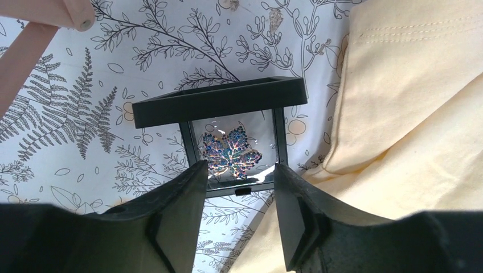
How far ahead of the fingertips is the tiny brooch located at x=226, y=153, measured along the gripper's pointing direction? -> about 0.022 m
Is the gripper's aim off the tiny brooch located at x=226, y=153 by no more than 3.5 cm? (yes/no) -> yes
